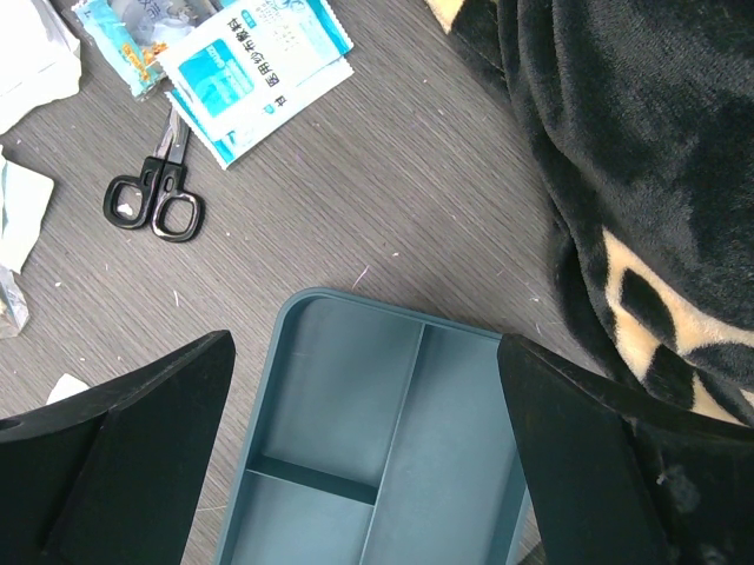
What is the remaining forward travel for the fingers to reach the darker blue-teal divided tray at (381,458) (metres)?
0.016 m.
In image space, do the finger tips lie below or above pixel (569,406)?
Above.
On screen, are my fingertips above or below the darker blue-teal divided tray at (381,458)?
Above.
